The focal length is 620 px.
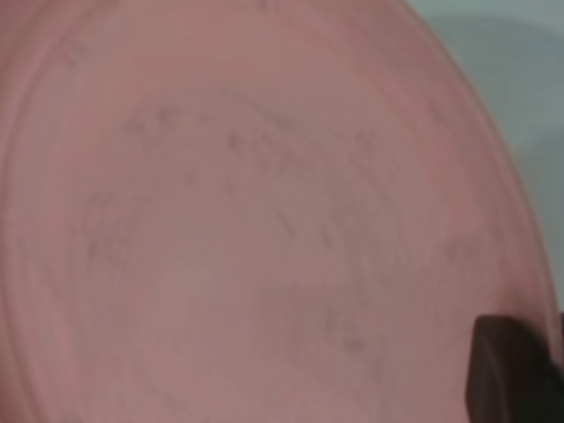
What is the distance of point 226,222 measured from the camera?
0.18 metres

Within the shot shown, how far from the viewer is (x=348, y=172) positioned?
15.3 cm

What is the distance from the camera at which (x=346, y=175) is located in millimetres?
153

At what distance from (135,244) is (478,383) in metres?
0.12

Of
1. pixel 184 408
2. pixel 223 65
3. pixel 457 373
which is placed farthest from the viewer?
pixel 184 408

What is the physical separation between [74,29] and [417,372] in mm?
141

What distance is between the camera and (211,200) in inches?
6.98

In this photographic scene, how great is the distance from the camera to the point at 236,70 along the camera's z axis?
0.543 feet

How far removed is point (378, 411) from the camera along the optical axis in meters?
0.16

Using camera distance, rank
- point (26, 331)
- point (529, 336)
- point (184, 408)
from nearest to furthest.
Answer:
point (529, 336) → point (184, 408) → point (26, 331)

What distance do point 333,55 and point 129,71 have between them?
2.67 inches

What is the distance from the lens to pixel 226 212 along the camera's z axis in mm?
175

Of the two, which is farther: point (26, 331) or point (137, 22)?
point (26, 331)

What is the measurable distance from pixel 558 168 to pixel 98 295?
0.542ft

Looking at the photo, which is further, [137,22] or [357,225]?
[137,22]

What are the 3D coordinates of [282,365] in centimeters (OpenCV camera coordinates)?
(0.0, 4.2, 17.2)

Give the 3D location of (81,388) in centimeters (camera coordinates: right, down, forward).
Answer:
(-6.9, 6.1, 21.6)

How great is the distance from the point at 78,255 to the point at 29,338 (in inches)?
1.70

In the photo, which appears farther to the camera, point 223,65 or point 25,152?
point 25,152

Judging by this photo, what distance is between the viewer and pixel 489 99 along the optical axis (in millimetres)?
236

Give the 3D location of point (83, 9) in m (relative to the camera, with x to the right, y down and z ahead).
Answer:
(-0.060, -0.061, 0.187)

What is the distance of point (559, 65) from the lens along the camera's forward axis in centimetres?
22.2

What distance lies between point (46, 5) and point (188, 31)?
5.2cm
